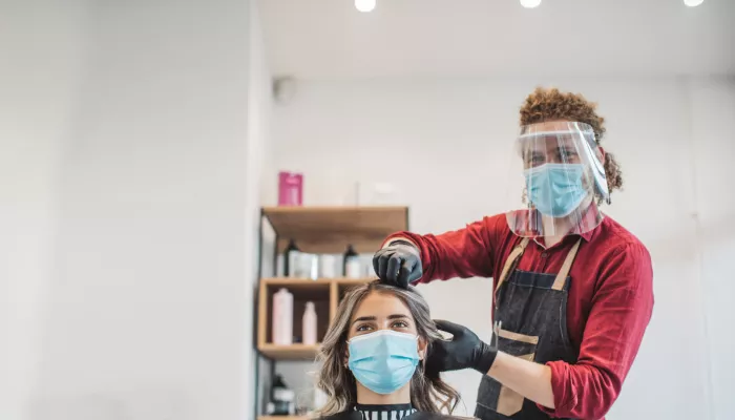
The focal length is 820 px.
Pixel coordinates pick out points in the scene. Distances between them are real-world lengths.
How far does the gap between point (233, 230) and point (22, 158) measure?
0.94 meters

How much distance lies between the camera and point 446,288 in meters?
4.42

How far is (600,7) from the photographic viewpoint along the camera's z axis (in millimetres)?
3988

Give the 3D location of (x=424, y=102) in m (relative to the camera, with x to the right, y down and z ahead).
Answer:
(0.33, -0.62, 4.72)

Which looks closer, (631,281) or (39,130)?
(631,281)

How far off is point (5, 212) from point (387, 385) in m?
2.08

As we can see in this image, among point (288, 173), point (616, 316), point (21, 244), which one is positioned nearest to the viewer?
point (616, 316)

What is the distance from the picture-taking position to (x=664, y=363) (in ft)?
14.2

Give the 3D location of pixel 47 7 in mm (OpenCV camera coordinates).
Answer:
(-1424, -900, 3672)

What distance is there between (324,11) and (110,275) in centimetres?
161

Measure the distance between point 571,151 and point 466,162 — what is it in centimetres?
242

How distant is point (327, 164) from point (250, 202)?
916mm

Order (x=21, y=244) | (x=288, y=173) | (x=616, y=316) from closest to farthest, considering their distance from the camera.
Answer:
(x=616, y=316)
(x=21, y=244)
(x=288, y=173)

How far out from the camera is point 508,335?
2324mm

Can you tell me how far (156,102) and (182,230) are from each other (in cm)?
62

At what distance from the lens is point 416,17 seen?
160 inches

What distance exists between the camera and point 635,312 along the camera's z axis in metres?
2.07

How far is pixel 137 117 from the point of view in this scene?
377cm

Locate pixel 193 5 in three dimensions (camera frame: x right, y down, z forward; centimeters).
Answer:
(-82, -97, 391)

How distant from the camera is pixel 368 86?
4746mm

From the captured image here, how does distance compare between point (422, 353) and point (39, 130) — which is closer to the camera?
point (422, 353)

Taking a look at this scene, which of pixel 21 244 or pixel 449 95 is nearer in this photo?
pixel 21 244

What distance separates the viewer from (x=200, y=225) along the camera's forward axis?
3.67 meters
